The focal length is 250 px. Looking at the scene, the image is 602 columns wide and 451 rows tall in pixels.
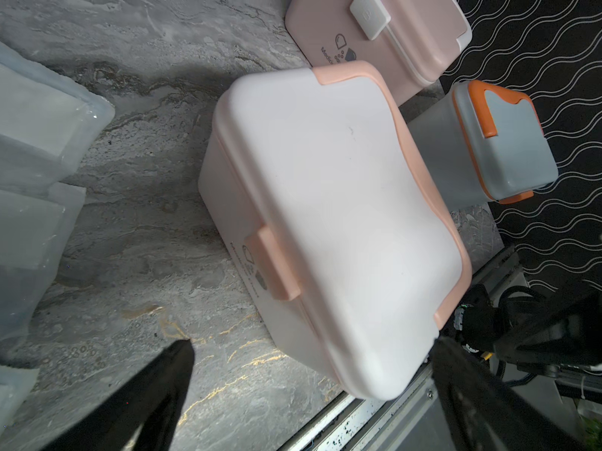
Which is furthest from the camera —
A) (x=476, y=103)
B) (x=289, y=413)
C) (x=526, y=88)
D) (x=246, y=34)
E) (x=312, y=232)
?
(x=526, y=88)

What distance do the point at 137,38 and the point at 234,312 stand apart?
11.56 inches

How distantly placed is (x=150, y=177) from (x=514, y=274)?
723 millimetres

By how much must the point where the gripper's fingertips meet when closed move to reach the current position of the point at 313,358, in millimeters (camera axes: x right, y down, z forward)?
(4, 45, 92)

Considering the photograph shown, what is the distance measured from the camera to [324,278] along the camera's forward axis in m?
0.148

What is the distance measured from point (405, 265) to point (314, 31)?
0.339m

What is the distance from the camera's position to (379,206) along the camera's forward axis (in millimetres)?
179

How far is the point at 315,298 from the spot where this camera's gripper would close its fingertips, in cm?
5.6

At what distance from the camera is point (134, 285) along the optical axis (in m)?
0.233

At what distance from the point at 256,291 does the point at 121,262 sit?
0.119 meters

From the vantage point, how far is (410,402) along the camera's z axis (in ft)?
1.132

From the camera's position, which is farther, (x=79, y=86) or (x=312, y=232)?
(x=79, y=86)

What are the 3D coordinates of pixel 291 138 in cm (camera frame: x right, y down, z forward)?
(-0.5, -5.1, 15.8)

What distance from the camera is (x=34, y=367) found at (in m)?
0.198

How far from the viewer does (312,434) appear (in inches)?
11.01

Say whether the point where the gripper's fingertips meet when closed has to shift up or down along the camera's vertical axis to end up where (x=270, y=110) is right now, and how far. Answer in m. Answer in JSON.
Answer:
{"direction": "up", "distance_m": 0.113}

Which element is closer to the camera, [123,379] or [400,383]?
[400,383]

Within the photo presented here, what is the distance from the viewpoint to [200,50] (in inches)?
12.11

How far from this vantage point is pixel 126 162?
0.249 m

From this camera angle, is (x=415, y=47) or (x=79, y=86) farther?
(x=415, y=47)

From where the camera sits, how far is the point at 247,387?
259 mm

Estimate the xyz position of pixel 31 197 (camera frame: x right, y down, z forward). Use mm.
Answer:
(-212, -21, 211)

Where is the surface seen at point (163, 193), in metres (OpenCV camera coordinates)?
(-0.136, -0.030, 0.258)

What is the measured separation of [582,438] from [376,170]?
2.442 ft

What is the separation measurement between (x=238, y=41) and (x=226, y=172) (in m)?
0.258

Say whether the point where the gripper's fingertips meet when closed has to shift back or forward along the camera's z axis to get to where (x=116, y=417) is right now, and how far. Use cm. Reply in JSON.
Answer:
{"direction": "back", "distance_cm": 3.1}

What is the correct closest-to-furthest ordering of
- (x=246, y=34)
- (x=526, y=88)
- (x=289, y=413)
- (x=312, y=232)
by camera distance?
1. (x=312, y=232)
2. (x=289, y=413)
3. (x=246, y=34)
4. (x=526, y=88)
